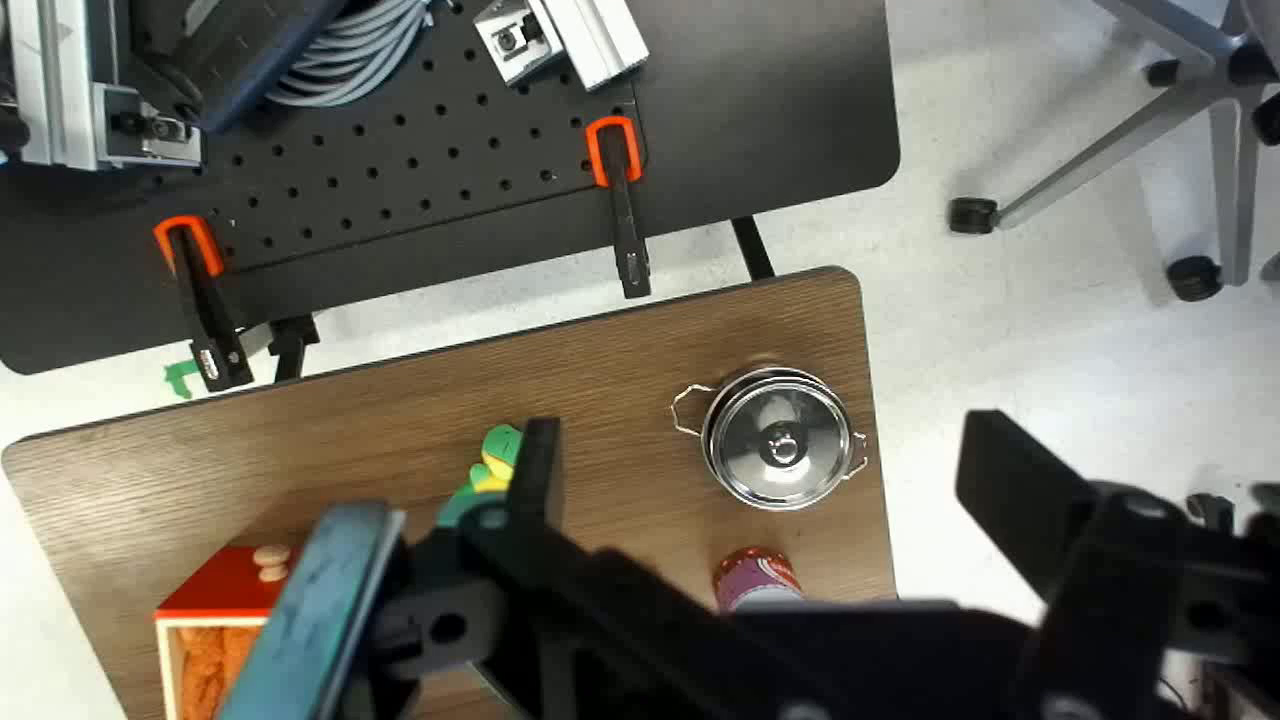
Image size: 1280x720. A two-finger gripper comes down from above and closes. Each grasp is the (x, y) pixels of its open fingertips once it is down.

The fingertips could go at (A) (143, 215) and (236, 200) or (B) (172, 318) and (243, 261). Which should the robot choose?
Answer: B

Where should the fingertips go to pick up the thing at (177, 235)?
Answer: [[168, 304], [260, 295]]

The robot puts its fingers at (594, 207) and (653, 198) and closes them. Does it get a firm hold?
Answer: Yes

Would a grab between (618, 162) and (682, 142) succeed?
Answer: No

